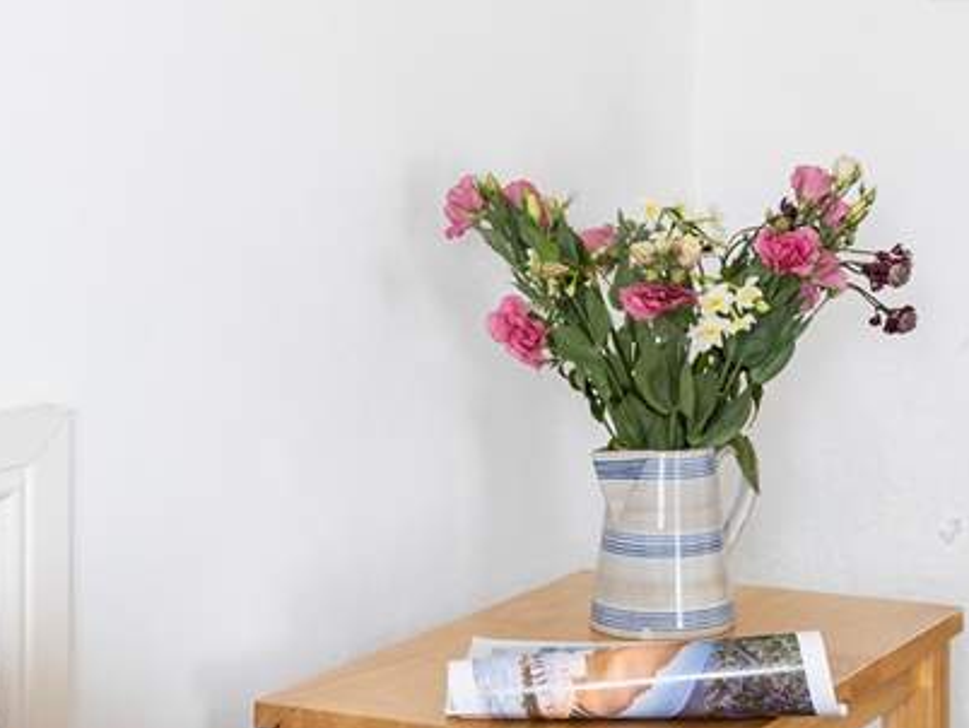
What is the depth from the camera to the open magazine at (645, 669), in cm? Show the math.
Opposite edges: (445, 684), (833, 674)
Actual size across the view ≈ 31.4 cm
Size in pixels = √((833 - 445)² + (684 - 674)²) = 388 px
Focal length ≈ 2730 px
Distance = focal length · actual size / size in pixels = 2730 · 31.4 / 388 = 220.9 cm
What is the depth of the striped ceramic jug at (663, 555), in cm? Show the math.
Opposite edges: (672, 450), (672, 639)
Actual size across the view ≈ 17.1 cm
Size in pixels = 639 - 450 = 189 px
Distance = focal length · actual size / size in pixels = 2730 · 17.1 / 189 = 247.0 cm
